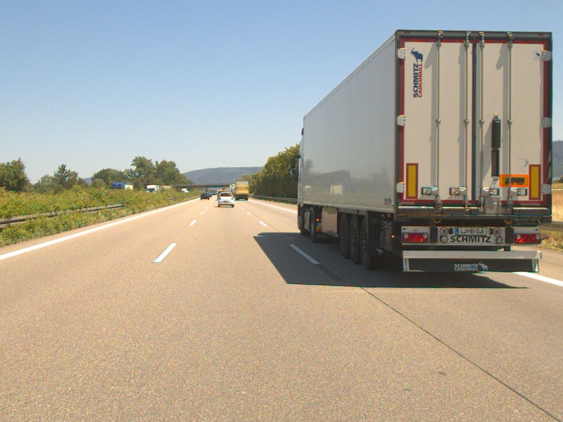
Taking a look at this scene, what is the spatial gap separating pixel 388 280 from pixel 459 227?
8.28ft

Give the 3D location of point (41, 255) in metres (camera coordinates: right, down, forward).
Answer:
(-5.70, 1.02, 17.27)

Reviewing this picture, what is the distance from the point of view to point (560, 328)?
28.6ft

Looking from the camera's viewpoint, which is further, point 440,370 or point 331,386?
point 440,370

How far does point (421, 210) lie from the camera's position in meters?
11.0

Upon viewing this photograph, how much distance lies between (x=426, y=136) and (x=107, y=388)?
22.9 ft

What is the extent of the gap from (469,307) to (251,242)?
12803 mm

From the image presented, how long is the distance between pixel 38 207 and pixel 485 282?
57.4 ft

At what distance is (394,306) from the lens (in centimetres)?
1013

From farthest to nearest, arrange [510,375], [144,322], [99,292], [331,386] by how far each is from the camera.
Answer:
[99,292] > [144,322] > [510,375] > [331,386]

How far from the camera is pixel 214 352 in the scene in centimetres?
710

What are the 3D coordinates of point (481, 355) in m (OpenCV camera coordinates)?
(1.90, 1.31, 7.17)

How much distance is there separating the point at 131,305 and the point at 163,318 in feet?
3.88

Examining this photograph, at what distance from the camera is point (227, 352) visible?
23.2 ft

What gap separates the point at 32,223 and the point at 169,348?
17364mm

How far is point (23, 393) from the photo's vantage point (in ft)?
18.0

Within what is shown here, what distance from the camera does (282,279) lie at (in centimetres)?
1301

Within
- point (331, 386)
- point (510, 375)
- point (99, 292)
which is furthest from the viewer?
point (99, 292)

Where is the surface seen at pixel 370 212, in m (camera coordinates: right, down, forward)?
(1.73, 0.02, 14.53)

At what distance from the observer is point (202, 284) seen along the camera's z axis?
1227 cm

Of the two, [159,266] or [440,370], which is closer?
[440,370]

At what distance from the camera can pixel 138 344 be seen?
7445mm

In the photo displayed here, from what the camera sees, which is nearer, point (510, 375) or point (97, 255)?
point (510, 375)
